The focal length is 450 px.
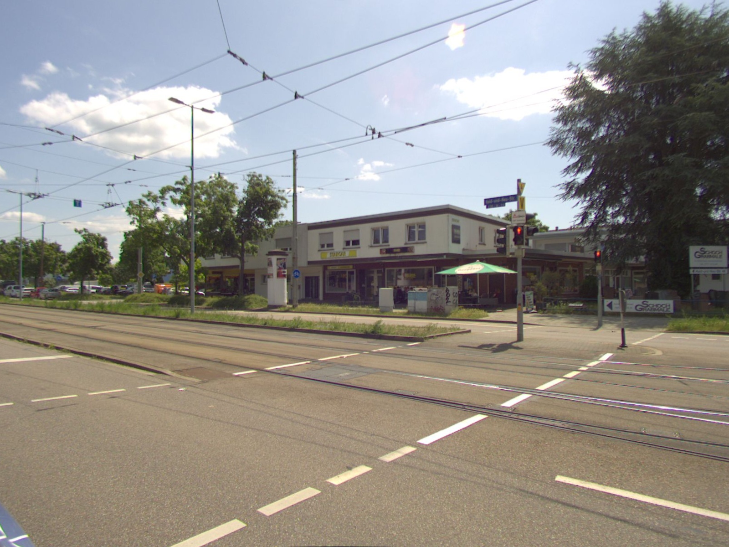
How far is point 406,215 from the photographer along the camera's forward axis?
33.8 meters

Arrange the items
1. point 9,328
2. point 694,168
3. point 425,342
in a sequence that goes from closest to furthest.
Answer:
point 425,342 < point 9,328 < point 694,168

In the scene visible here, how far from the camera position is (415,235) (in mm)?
41250

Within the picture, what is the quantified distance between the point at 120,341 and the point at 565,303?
21100 millimetres

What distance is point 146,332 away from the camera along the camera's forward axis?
15.2 m

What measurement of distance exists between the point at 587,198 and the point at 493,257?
23.2ft

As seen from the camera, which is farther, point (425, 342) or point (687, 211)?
point (687, 211)

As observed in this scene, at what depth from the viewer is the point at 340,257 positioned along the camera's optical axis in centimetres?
3777

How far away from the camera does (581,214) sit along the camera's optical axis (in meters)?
32.7

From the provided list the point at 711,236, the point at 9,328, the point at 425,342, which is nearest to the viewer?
the point at 425,342

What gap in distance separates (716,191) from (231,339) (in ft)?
102

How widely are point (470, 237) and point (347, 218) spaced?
993 cm

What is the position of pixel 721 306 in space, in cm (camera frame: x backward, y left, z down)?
(-2626, -1980, 177)

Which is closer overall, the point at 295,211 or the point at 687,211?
the point at 687,211

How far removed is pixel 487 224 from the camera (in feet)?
120

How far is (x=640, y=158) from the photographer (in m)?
27.5

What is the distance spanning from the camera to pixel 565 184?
3133 cm

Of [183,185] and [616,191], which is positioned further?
[183,185]

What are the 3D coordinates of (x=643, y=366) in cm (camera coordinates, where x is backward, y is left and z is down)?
(-906, -537, 174)

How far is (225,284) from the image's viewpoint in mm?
52174

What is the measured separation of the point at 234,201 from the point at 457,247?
1809cm

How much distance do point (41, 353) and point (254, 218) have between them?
26.6m

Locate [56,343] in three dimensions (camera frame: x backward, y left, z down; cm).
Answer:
(-1190, 834, 183)
